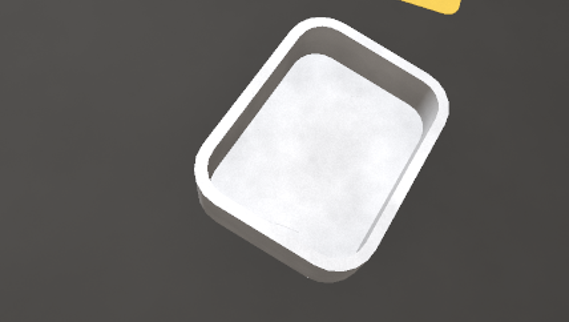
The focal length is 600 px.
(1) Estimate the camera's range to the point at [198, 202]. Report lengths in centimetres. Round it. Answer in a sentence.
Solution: From where the picture was taken, the point at [198, 202] is about 34 cm away.
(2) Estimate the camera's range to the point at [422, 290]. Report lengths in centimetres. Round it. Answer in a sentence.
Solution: From where the picture was taken, the point at [422, 290] is about 34 cm away.
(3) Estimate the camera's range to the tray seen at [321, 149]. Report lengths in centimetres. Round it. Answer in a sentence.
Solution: From where the picture was taken, the tray seen at [321, 149] is about 36 cm away.
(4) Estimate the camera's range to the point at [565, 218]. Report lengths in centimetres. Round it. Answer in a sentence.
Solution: From where the picture was taken, the point at [565, 218] is about 36 cm away.
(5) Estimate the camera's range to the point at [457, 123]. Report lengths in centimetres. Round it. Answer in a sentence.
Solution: From where the picture was taken, the point at [457, 123] is about 37 cm away.
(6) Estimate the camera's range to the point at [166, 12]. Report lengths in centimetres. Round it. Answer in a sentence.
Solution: From where the picture was taken, the point at [166, 12] is about 38 cm away.
